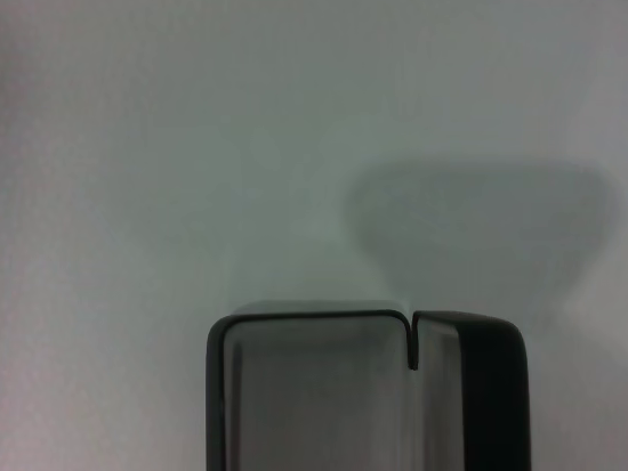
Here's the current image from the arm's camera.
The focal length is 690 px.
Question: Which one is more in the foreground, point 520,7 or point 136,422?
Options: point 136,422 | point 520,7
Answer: point 136,422

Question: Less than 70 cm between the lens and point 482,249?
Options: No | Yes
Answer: Yes

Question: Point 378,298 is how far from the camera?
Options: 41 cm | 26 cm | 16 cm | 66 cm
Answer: 26 cm

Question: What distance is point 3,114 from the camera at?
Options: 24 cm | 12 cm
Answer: 24 cm

